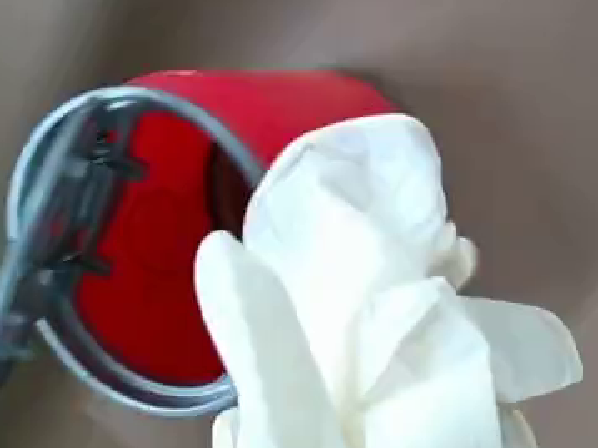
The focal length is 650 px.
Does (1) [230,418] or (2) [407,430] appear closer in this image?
(2) [407,430]

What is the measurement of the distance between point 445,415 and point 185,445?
1.814 ft

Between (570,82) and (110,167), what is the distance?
0.937 ft

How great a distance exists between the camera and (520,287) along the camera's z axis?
0.445 m

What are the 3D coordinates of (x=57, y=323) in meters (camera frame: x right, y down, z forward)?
(-0.125, 0.053, 0.359)

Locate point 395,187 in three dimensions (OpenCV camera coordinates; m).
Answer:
(0.020, -0.007, 0.129)

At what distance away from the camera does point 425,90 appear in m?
0.450

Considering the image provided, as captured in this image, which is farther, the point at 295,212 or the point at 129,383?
the point at 129,383

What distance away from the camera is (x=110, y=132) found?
0.334 m

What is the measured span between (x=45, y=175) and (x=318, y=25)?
239mm

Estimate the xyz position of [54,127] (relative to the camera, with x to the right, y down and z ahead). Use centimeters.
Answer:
(-11.6, -4.6, 32.9)

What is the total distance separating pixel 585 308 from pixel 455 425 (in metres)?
0.355

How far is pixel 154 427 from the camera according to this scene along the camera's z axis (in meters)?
0.639

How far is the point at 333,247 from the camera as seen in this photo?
127 millimetres

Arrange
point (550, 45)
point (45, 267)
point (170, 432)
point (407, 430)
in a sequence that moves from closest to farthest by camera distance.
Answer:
point (407, 430)
point (45, 267)
point (550, 45)
point (170, 432)

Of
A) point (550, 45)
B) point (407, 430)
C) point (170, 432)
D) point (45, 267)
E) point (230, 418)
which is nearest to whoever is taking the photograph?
point (407, 430)

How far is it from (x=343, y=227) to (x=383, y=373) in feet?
0.095

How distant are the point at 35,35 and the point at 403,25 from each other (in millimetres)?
344

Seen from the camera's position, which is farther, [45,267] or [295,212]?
[45,267]

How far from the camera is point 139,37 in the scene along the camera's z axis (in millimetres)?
556

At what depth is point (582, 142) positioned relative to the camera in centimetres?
40.6

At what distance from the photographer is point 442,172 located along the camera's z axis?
1.495ft

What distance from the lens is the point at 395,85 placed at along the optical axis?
1.509ft
